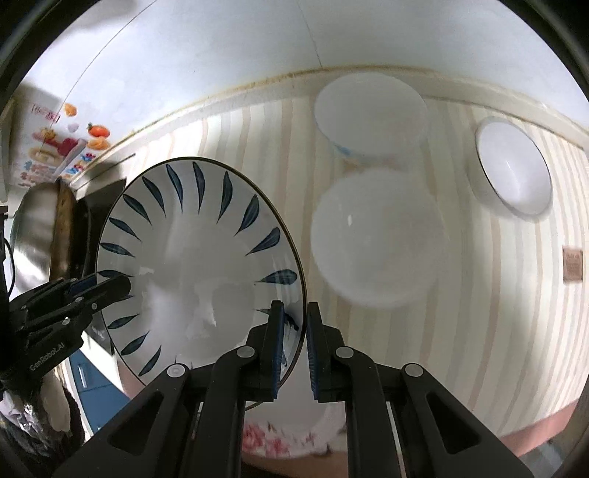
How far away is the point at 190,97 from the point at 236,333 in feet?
1.165

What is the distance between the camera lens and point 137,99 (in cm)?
25.0

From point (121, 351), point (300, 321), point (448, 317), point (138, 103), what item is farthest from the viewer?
point (138, 103)

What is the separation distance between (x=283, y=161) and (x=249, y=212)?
15.8cm

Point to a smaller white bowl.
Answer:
[513,167]

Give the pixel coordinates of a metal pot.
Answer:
(33, 228)

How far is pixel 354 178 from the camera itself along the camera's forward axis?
0.681 ft

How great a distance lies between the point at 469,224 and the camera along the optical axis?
0.191 metres

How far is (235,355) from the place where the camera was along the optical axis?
74mm

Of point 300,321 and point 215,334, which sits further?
point 215,334

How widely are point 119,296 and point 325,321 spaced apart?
0.658ft

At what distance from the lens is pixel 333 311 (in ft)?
0.749

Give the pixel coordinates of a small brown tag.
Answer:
[572, 265]

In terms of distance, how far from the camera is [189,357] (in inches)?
6.07

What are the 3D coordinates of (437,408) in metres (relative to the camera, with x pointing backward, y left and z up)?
(-0.047, -0.045, -0.049)

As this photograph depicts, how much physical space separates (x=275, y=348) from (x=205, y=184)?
0.116 metres

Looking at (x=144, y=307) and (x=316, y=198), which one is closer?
(x=144, y=307)

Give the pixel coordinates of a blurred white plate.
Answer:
(375,239)

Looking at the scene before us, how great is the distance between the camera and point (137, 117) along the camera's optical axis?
298 mm

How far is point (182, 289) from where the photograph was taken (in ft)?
0.522

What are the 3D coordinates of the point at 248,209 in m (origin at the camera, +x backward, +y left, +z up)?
(-0.136, 0.028, 0.025)
